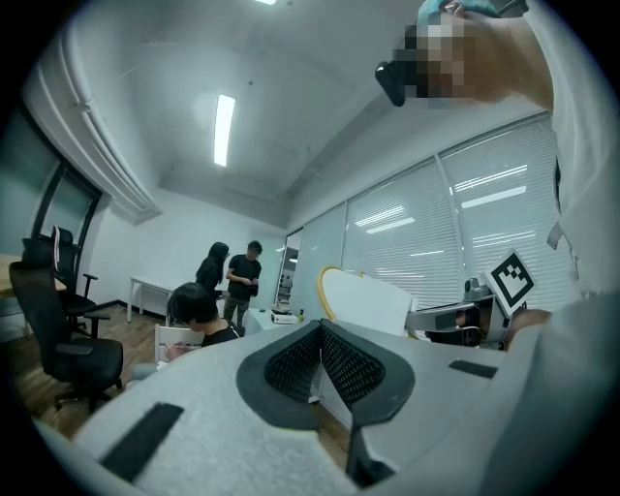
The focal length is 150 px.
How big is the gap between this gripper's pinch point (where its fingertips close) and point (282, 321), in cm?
155.5

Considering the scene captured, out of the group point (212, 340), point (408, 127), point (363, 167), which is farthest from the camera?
point (363, 167)

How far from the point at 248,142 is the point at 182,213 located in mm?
1886

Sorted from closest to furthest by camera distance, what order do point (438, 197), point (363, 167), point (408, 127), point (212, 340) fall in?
point (212, 340) < point (438, 197) < point (408, 127) < point (363, 167)

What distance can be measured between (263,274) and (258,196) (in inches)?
71.92

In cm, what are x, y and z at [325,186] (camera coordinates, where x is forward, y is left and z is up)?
(237.4, -16.2, 104.9)

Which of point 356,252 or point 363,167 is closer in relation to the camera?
point 356,252

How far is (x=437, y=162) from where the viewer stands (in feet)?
2.853

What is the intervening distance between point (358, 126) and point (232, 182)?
2820 millimetres

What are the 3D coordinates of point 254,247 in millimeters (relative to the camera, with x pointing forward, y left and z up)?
(1982, 862, 11)

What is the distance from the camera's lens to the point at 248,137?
201.8cm

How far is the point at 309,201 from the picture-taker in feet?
9.017

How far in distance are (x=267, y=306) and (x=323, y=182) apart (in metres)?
2.718

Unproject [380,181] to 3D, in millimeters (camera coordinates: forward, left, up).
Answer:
(1343, -654, 675)

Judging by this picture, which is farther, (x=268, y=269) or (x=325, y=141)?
(x=268, y=269)

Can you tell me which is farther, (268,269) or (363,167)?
(268,269)

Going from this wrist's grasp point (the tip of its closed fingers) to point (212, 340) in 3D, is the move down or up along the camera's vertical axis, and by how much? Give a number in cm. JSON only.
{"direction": "down", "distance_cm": 38.3}

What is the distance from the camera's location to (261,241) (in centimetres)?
309.7

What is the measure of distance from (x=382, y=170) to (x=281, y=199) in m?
2.721

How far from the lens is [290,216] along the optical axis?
352.5 centimetres

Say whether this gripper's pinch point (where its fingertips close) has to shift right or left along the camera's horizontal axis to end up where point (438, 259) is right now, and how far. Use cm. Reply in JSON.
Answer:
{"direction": "right", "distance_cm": 77.8}

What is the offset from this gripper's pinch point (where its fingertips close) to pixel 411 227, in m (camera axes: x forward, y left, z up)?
(0.889, -0.720, 0.215)

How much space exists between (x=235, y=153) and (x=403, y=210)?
3019 mm

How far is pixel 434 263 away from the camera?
0.796 m

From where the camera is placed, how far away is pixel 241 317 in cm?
187.8

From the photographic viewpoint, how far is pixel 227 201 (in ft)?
9.332

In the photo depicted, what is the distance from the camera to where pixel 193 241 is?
2.368m
